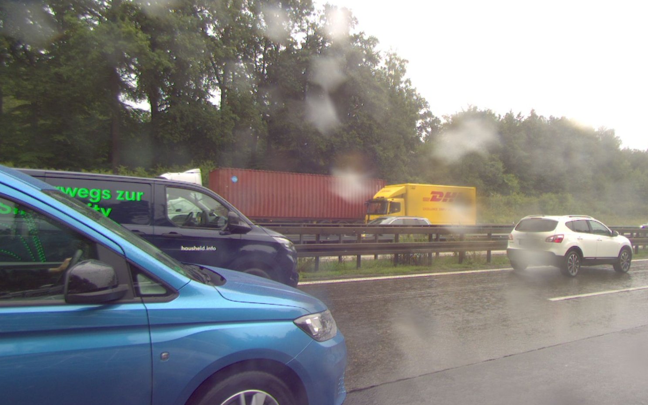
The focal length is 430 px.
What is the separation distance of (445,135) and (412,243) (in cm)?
6766

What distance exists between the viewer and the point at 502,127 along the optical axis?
75.4 meters

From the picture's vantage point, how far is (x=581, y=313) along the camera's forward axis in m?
11.3

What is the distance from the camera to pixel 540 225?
1115cm

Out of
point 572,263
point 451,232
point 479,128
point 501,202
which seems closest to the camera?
point 572,263

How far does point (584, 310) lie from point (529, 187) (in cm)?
6971

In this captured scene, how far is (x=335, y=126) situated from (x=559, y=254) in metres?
40.6

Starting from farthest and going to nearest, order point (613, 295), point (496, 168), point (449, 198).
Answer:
point (496, 168)
point (449, 198)
point (613, 295)

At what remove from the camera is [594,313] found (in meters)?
11.7

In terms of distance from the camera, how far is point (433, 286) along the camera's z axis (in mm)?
12906

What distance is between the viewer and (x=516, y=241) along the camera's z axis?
11429 mm

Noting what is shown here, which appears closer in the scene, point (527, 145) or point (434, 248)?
point (434, 248)

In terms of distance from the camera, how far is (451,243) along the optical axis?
13358 mm

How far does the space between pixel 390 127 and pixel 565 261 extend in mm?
52556

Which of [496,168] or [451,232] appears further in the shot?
[496,168]

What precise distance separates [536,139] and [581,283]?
75.1 meters

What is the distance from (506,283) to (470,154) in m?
58.9

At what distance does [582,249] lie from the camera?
450 inches

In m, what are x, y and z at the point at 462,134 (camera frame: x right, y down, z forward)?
(23.69, -11.21, 72.93)

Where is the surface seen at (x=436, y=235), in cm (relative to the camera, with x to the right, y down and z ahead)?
(399, 111, 1495)

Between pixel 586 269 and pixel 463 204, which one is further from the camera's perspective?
pixel 463 204

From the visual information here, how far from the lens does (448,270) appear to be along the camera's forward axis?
38.1 ft

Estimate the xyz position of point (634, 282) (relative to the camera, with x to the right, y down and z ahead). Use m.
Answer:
(7.26, 1.80, 9.73)
